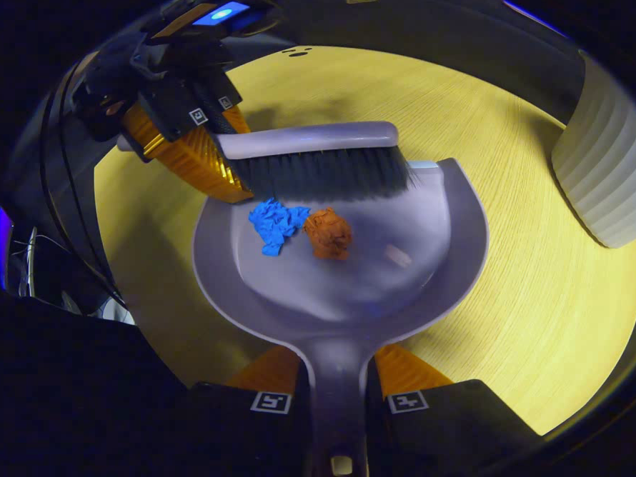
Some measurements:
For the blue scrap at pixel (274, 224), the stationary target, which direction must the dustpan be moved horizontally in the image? Left
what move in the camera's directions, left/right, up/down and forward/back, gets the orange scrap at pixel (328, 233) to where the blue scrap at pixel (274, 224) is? Left by 4.2cm, up by 0.8cm, forward by 0.7cm
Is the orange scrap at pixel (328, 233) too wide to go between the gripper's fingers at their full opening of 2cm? Yep
